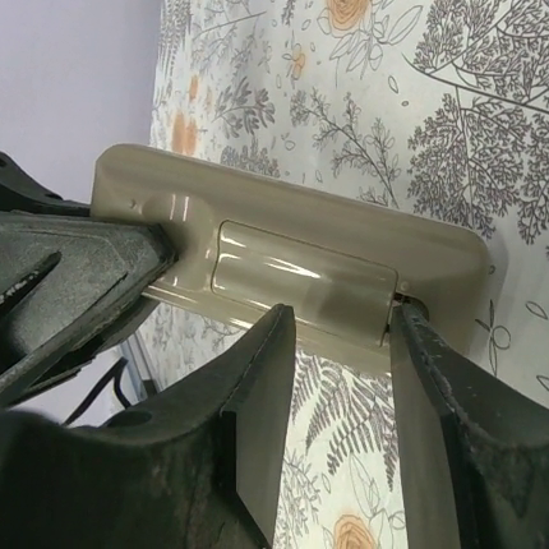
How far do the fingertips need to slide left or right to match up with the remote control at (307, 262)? Left: 1 centimetre
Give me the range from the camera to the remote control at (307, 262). 15 centimetres
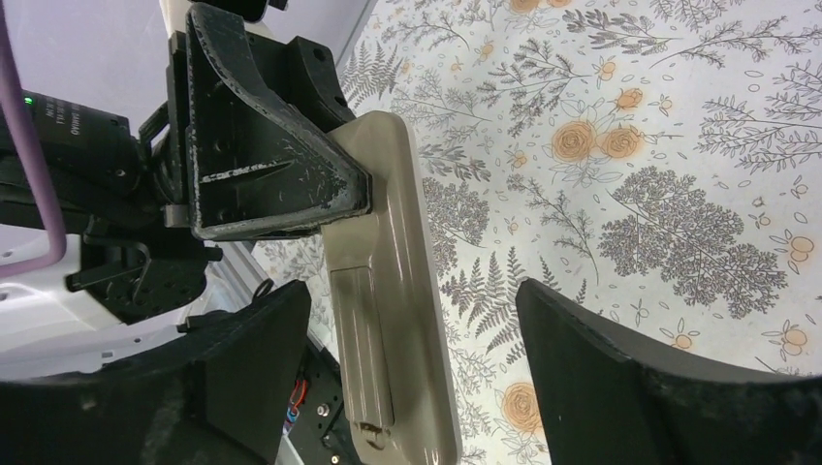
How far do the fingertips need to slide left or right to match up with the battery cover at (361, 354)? Left: 2 centimetres
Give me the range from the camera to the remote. 14 centimetres
